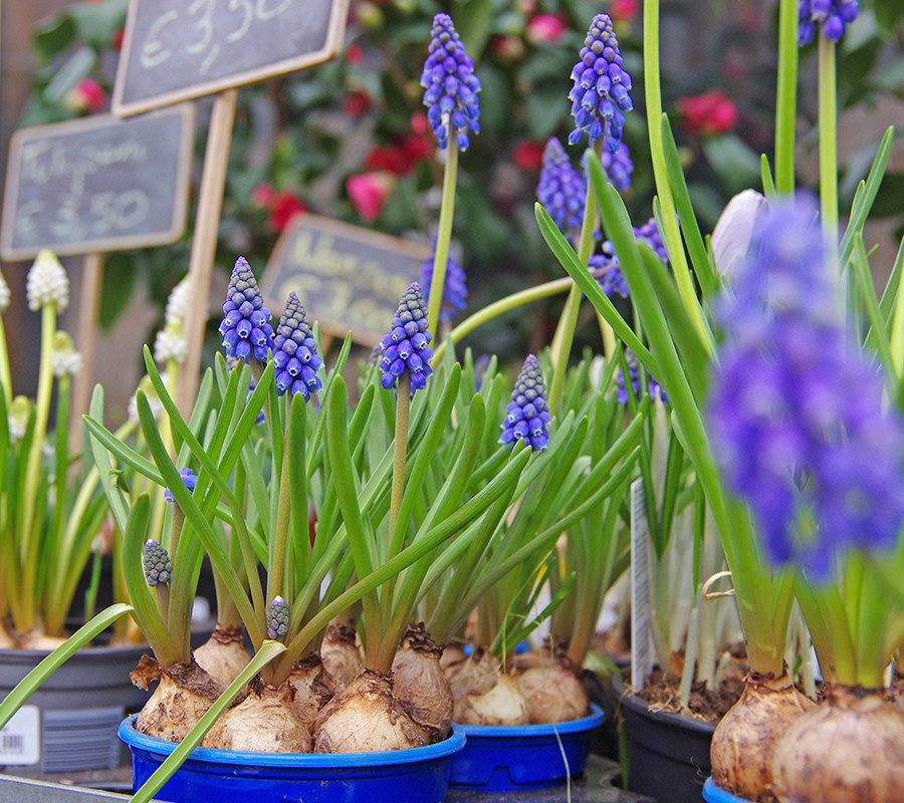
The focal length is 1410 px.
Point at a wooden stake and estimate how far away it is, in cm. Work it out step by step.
Pixel: (206, 243)
Edge pixels: (185, 415), (227, 89)
Size in pixels = sqrt((227 - 185)^2 + (415 - 89)^2) = 329 px
Actual size ≈ 17.4 cm
Distance = focal length * actual size / size in pixels = 1410 * 17.4 / 329 = 74.6 cm
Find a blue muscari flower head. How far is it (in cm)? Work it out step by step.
Pixel: (600, 87)
Edge pixels: (601, 13), (606, 149)
Size in pixels = sqrt((606 - 601)^2 + (149 - 13)^2) = 136 px
Actual size ≈ 4.9 cm
Distance = focal length * actual size / size in pixels = 1410 * 4.9 / 136 = 50.8 cm
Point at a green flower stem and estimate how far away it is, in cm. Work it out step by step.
Pixel: (572, 299)
Edge pixels: (549, 414), (602, 141)
Size in pixels = sqrt((602 - 549)^2 + (414 - 141)^2) = 278 px
Actual size ≈ 10.8 cm
Distance = focal length * actual size / size in pixels = 1410 * 10.8 / 278 = 54.8 cm
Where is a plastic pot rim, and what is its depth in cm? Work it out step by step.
Pixel: (293, 758)
Edge pixels: (119, 734), (456, 752)
Size in pixels = sqrt((456 - 119)^2 + (752 - 734)^2) = 337 px
Actual size ≈ 10.8 cm
Distance = focal length * actual size / size in pixels = 1410 * 10.8 / 337 = 45.2 cm
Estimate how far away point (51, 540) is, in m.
0.63
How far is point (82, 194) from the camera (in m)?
0.92
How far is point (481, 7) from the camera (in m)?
1.11
